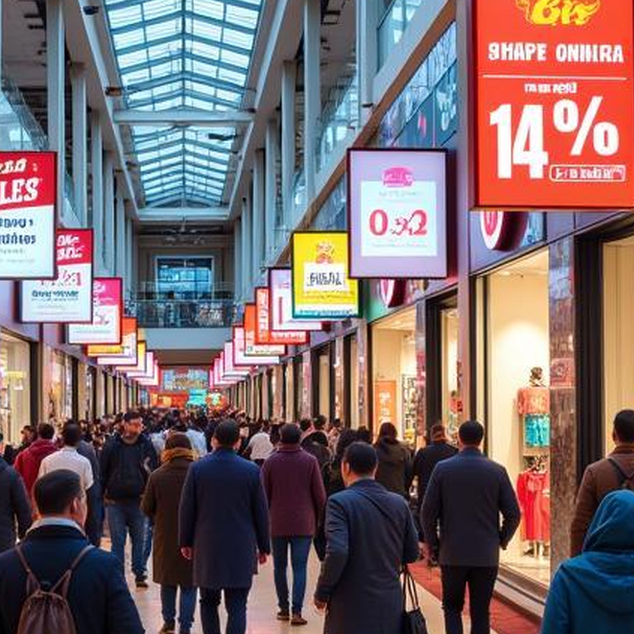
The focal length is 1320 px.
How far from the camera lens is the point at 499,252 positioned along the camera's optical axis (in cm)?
1305

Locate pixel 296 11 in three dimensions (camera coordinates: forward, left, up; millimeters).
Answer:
(27393, 463, 6237)

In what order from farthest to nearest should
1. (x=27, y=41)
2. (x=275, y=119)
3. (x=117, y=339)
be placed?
(x=275, y=119) > (x=27, y=41) > (x=117, y=339)

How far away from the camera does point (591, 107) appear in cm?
893

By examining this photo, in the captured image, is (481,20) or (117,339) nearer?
(481,20)

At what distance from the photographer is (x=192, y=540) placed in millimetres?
8557

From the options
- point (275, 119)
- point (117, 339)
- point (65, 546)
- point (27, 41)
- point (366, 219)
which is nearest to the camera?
point (65, 546)

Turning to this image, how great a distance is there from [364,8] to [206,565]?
12546mm

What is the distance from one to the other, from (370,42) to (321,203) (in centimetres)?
765

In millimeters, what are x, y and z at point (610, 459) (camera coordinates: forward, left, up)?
(7431, -1616, -793)

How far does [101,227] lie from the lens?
39131mm

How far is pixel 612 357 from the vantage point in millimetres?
10743

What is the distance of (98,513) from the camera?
13162 mm

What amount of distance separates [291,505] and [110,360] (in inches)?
1231

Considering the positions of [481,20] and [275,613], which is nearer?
[481,20]

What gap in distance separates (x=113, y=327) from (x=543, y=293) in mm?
14042

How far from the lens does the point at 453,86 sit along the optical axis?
14.8 m

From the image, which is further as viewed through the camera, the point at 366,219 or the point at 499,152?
the point at 366,219

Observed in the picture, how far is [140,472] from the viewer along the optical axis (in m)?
12.3

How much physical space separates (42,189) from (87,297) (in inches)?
190

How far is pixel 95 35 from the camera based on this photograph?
3035cm

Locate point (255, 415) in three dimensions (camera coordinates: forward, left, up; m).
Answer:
(48.33, 2.28, -3.65)

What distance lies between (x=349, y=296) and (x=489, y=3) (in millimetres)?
11184
